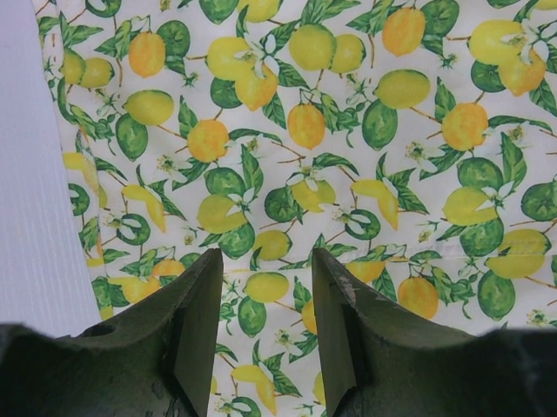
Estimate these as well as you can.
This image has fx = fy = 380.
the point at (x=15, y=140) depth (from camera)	20.8 centimeters.
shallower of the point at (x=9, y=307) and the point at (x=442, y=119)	The point at (x=442, y=119).
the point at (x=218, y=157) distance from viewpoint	20.5 centimeters.
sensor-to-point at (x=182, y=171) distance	20.6 centimeters.
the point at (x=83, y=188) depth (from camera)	21.0 centimeters.
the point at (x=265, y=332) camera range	22.1 centimeters.
